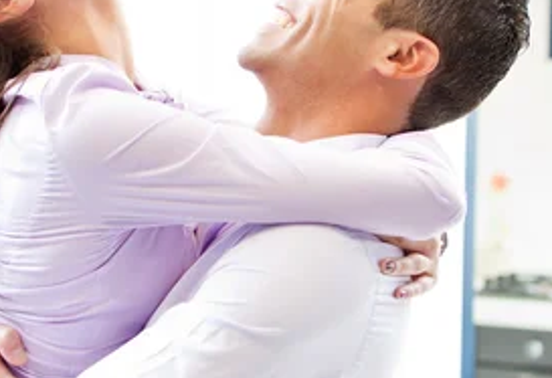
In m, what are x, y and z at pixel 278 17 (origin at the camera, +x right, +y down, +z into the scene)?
(0.00, -0.21, 1.69)

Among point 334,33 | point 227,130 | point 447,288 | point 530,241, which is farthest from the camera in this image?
point 530,241

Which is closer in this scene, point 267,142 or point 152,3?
point 267,142

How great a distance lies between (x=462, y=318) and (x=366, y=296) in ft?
4.72

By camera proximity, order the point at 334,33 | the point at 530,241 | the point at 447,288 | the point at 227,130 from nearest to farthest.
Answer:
the point at 227,130 < the point at 334,33 < the point at 447,288 < the point at 530,241

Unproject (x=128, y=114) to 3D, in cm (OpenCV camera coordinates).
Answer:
(-14, -7, 135)

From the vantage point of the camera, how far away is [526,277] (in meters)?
4.60

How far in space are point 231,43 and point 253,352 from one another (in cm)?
154

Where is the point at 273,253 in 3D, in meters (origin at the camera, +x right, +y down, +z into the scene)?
(0.00, 0.06, 1.33)

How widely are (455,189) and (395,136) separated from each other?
0.55 feet

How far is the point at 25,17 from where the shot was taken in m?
1.66

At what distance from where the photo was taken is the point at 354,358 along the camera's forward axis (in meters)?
1.40

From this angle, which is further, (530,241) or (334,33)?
(530,241)

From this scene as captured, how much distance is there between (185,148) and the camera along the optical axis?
1335 millimetres

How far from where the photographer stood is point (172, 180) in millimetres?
1331

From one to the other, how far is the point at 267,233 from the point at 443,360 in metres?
1.49

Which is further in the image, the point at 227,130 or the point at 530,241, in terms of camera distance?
the point at 530,241

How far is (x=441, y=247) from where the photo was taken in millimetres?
1568

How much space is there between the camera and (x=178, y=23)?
9.10 feet

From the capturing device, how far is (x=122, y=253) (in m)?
1.48

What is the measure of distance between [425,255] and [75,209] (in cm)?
37

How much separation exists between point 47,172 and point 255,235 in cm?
23

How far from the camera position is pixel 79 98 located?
138cm
